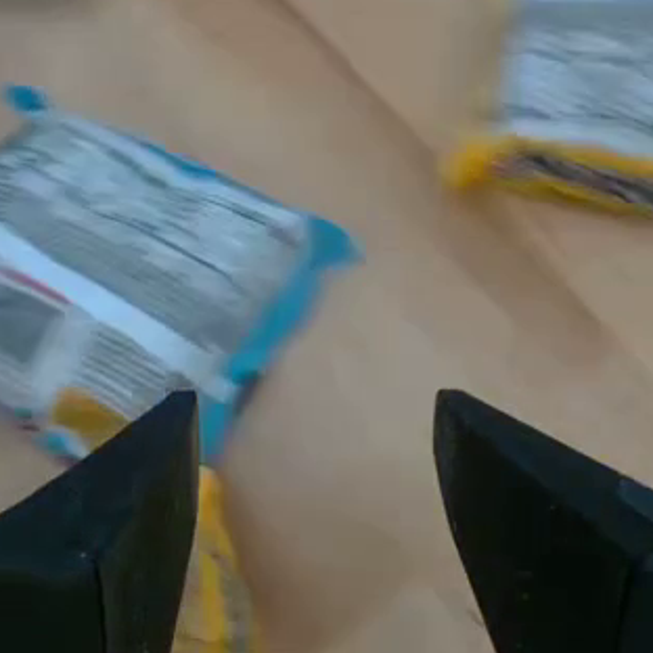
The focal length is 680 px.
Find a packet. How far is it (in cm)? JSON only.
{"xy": [105, 285], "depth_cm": 21.5}
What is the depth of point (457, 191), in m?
0.240
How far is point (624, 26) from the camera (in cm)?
21.0
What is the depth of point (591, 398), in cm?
21.1
